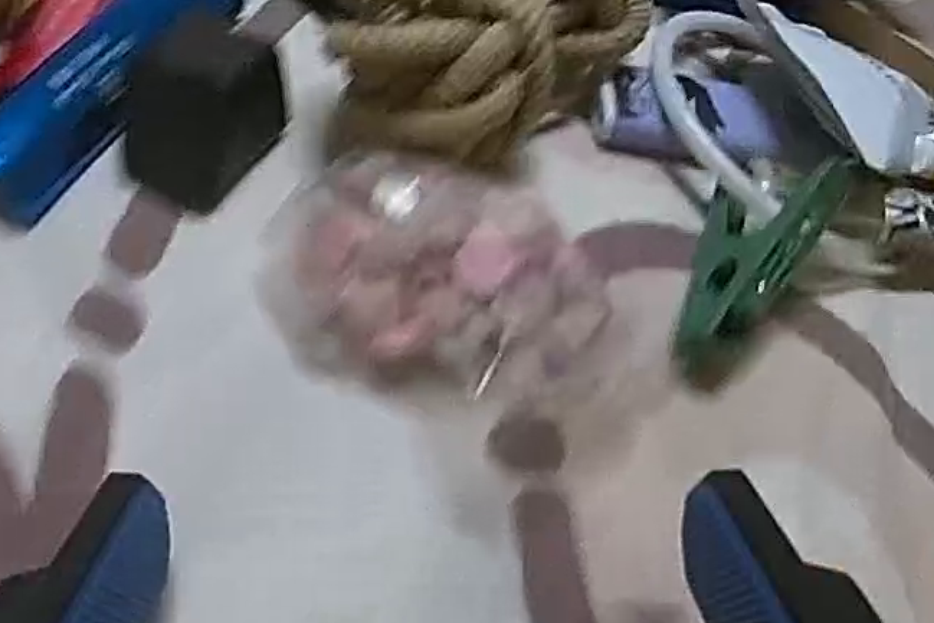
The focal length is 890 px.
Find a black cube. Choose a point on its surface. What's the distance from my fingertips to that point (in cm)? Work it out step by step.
Where the fingertips would meet: at (418, 489), depth ≈ 13.1 cm
Black cube: at (202, 94), depth ≈ 16.0 cm
Forward = object depth - fingertip depth = 16.0 - 13.1 = 2.9 cm
Right of the fingertips ≈ -4.0 cm
Down from the fingertips ≈ -6.5 cm
Straight-line distance = √(forward² + right² + down²) = √(2.9² + (-4.0)² + (-6.5)²) = 8.2 cm
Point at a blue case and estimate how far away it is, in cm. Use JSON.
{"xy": [58, 120], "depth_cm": 16.4}
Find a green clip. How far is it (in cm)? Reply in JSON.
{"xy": [746, 262], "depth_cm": 16.4}
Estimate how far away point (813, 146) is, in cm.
20.1
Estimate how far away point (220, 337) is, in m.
0.151
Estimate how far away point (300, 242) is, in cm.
16.6
